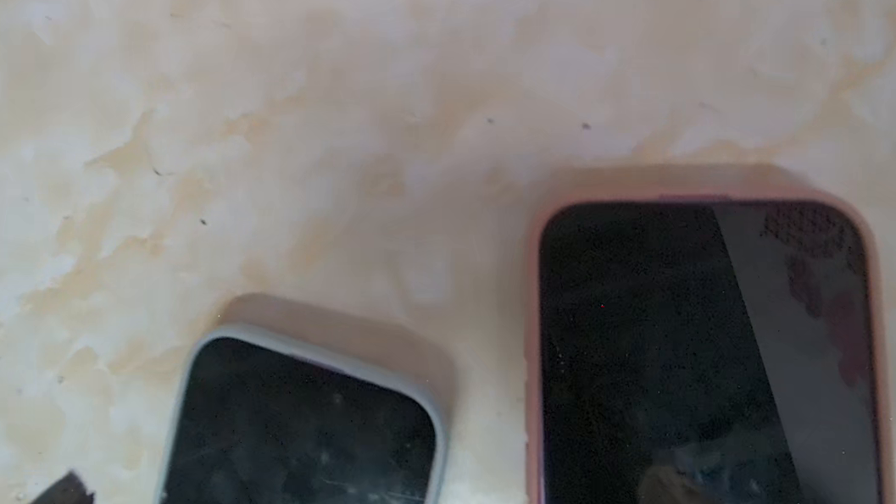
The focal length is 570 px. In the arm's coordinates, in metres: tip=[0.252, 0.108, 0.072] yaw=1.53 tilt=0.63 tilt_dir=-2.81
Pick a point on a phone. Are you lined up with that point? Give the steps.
Phone: at (305, 452)
Spot straight below the gripper: (410, 412)
Gap right in the picture ≈ -0.029 m
Gap up in the picture ≈ -0.011 m
Picture right, in the arm's axes = (cos(yaw), sin(yaw)) = (cos(1.53), sin(1.53)) = (0.041, 0.999)
Picture up, in the arm's axes = (-sin(yaw), cos(yaw)) = (-0.999, 0.041)
Move = gap right × picture right + gap up × picture up = -0.029 × (0.041, 0.999) + (-0.011) × (-0.999, 0.041) = (0.010, -0.029) m
Target = tip + move = (0.252, 0.108) + (0.010, -0.029) = (0.262, 0.079) m
Distance to move = √(0.010² + (-0.029)²) = 0.031 m
Lined up (within 0.02 m)? 0.031 ≥ 0.02, so no
